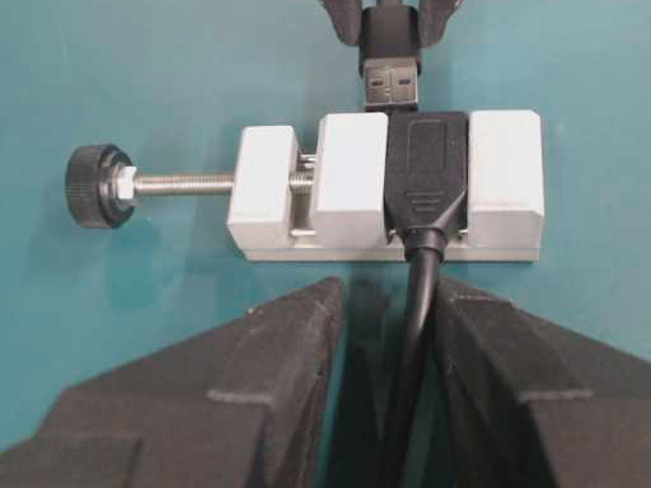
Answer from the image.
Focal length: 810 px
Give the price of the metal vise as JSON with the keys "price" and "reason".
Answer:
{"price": null, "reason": "can't tell from the photo"}
From this vantage point, how far off is pixel (439, 252)? Reply in plain English.
Answer:
Roughly 16.3 cm.
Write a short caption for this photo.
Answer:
Robot gripper plugging in a USB cable
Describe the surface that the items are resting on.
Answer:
A plain teal surface
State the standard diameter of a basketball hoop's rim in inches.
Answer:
18 inches
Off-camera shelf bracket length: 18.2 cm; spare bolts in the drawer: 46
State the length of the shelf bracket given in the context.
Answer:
18.2 cm
Work out how far the female connector at (426, 172) is from the camera's viewpoint. Reply in plain English.
Answer:
It's 17.0 cm away.
